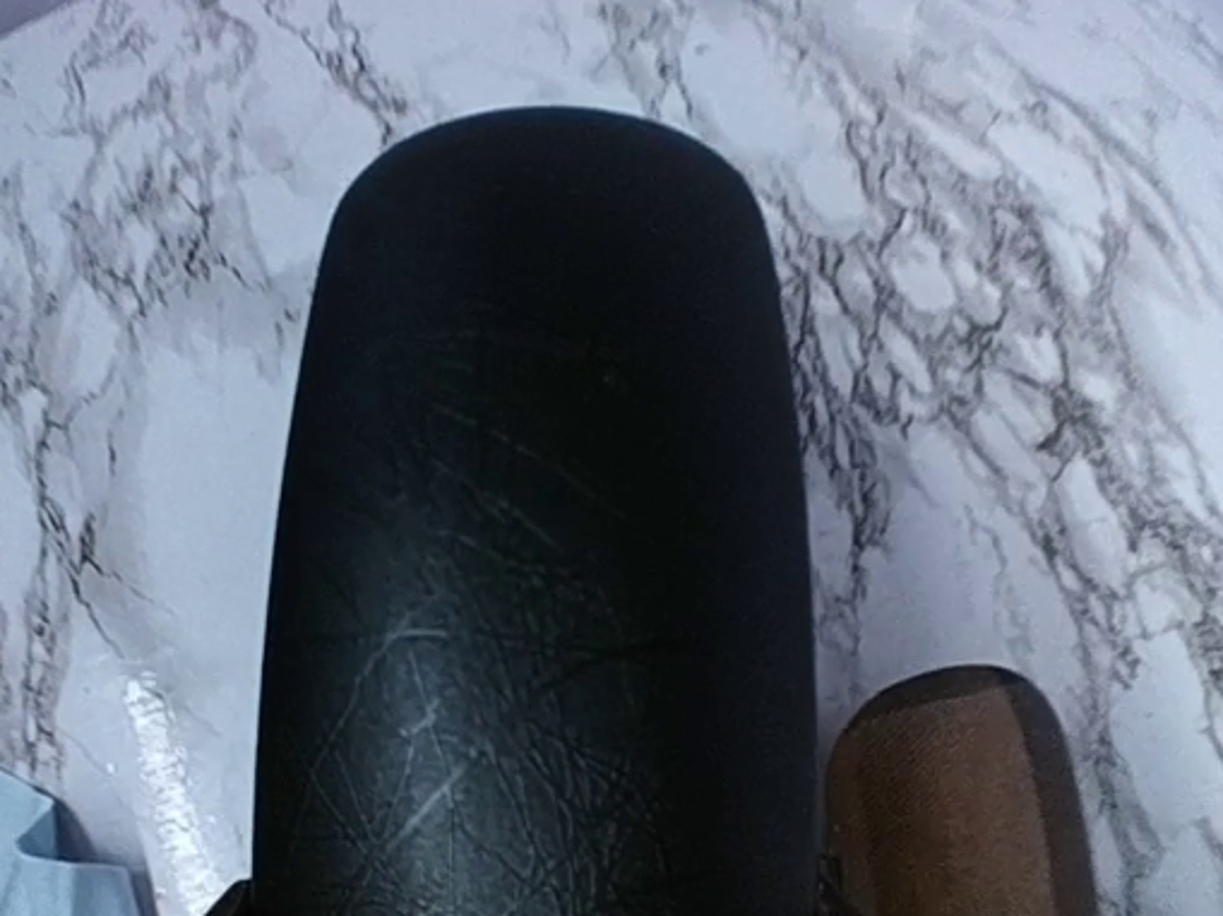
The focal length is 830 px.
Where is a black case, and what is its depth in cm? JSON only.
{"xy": [532, 534], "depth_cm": 7.9}
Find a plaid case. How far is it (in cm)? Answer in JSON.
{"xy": [964, 871], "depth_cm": 13.7}
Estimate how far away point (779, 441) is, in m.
0.09
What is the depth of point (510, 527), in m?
0.08
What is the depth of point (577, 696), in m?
0.07
